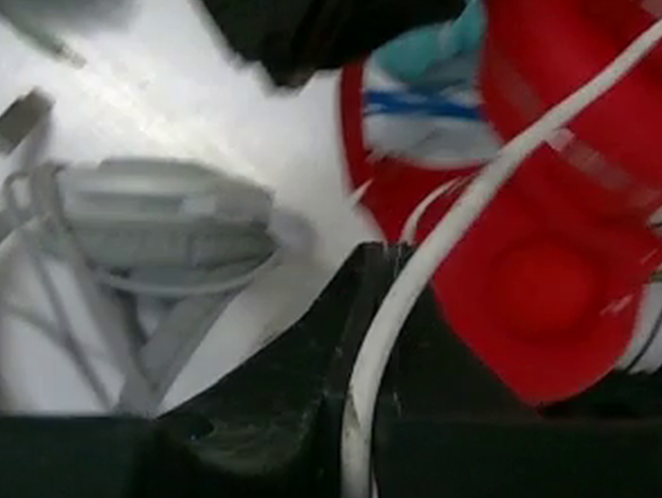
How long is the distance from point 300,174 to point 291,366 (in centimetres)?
42.1

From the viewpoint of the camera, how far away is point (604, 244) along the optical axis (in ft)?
0.910

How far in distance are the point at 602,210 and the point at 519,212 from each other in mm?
26

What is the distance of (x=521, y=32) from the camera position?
0.819 ft

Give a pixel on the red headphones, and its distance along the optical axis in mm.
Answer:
[613, 181], 252 mm

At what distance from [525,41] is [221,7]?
87mm

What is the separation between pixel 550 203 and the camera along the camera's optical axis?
269 millimetres

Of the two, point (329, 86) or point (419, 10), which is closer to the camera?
point (419, 10)

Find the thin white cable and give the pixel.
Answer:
(523, 147)

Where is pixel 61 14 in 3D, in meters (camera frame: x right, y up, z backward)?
(-0.158, 0.139, -0.526)

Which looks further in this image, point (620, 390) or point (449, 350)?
point (620, 390)

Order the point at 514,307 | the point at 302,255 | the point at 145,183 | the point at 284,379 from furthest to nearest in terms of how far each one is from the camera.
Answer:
the point at 302,255 > the point at 145,183 > the point at 514,307 > the point at 284,379

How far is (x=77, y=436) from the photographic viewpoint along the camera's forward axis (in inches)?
1.41

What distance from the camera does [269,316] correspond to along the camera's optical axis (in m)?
0.501

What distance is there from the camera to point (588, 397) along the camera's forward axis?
1.485ft

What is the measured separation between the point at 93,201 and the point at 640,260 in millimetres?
253

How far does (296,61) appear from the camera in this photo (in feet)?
0.739

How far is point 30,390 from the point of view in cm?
50.7

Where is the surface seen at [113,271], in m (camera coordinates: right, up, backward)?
(-0.099, -0.009, -0.421)
